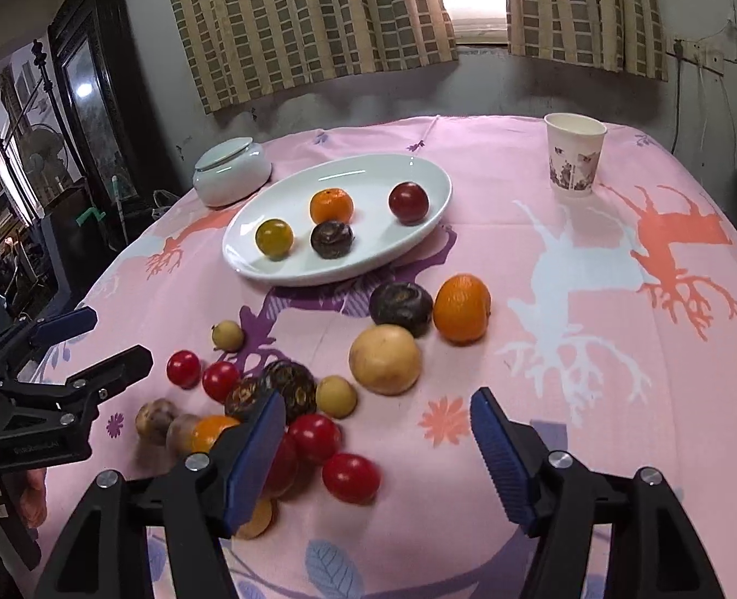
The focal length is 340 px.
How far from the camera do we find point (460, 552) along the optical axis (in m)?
0.13

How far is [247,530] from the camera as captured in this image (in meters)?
0.14

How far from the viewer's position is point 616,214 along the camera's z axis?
0.894 ft

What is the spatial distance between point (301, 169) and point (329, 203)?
0.745 ft

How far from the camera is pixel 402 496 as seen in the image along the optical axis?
0.16 meters

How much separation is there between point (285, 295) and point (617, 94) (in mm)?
1081

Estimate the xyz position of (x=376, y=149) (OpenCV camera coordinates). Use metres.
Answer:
(0.012, -0.237, 0.495)

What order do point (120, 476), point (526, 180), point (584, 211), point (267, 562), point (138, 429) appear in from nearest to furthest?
1. point (120, 476)
2. point (267, 562)
3. point (138, 429)
4. point (584, 211)
5. point (526, 180)

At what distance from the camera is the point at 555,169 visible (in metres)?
0.31

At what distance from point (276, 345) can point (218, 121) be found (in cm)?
129.6

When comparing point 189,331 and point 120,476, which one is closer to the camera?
point 120,476

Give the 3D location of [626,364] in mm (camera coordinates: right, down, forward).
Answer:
(170, 42, 171)

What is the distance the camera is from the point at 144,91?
1.04 metres

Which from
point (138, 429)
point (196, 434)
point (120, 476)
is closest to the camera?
point (120, 476)

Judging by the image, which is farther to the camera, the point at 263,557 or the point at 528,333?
the point at 528,333

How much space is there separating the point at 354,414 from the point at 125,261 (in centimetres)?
49.0

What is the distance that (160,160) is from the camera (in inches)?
49.29

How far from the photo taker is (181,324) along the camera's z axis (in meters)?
0.31

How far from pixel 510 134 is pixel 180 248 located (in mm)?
531

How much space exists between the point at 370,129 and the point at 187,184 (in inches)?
48.74

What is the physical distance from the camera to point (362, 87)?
0.94 metres

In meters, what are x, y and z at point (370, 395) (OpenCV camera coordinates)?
(0.001, 0.063, 0.213)

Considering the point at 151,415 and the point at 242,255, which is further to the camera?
the point at 242,255
